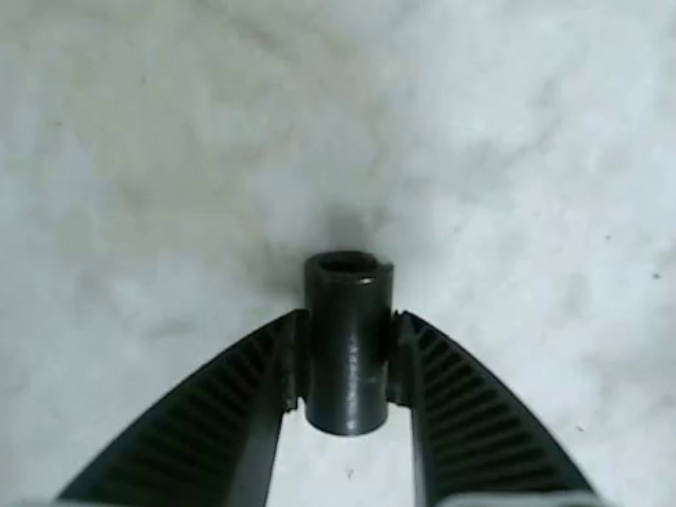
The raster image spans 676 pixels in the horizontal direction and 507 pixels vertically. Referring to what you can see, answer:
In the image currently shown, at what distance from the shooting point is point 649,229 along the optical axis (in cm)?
12.5

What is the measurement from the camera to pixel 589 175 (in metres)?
0.122

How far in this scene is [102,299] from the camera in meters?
0.124

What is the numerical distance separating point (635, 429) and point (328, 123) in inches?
3.67

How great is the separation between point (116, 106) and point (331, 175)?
0.042 metres

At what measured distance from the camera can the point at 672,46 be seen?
0.116 metres

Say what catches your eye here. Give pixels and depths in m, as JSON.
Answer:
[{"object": "black sleeve", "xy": [349, 371], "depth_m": 0.115}, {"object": "bare white table", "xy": [102, 119], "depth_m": 0.115}]

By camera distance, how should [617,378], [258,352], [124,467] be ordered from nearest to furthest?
[124,467] → [258,352] → [617,378]

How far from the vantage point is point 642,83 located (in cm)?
11.7

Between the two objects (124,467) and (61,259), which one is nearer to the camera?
(124,467)

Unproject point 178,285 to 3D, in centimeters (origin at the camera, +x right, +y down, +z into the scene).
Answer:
(-3.2, 0.6, 12.4)

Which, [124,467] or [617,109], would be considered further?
[617,109]

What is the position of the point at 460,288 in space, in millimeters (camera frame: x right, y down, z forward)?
(25, 7, 127)

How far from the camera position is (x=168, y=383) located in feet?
0.424

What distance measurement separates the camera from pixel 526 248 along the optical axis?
0.125m

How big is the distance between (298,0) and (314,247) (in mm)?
46

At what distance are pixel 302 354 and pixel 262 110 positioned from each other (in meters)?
0.046

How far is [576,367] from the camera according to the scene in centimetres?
13.3
